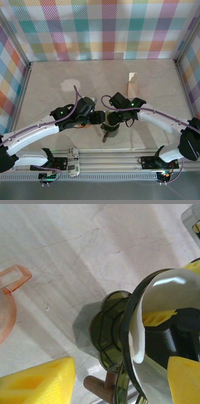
Q1. Say whether the arm needs to shift left or right to align with the orange translucent vessel near 1,305. Tell me briefly.
A1. Left for the orange translucent vessel near 1,305.

Q2. Say whether the white coffee filter near 173,285 is left of the gripper. (Y/N)
A2. N.

Q3. How far ahead of your fingertips is the white coffee filter near 173,285, counting only the way the gripper faces? Tell me briefly.
A3. Roughly 66 millimetres ahead of the tips.

Q4. If the gripper moves 70 millimetres in the direction it points, is it still short of the orange translucent vessel near 1,305, or not? (Y/N)
A4. Y.

